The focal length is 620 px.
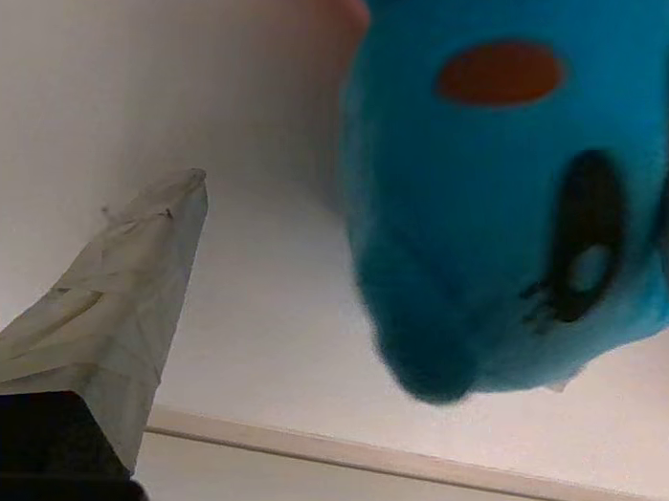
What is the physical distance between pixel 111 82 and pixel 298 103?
52mm

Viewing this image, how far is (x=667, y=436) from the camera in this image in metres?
0.23

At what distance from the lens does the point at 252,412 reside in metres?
0.18

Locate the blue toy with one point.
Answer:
(514,162)

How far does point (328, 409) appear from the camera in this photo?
0.19 metres

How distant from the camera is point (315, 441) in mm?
186

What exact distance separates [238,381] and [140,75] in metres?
0.09

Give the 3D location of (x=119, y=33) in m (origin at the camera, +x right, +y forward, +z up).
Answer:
(-0.058, 0.169, 0.059)

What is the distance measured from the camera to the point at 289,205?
7.21 inches

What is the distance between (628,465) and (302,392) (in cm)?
12.7

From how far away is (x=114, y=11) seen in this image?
6.65 inches

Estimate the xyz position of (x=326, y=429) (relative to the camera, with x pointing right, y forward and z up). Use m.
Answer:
(-0.002, 0.187, -0.053)

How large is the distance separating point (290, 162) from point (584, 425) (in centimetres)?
13.6

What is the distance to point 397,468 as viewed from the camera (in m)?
0.20

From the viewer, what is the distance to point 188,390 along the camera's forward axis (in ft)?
0.57
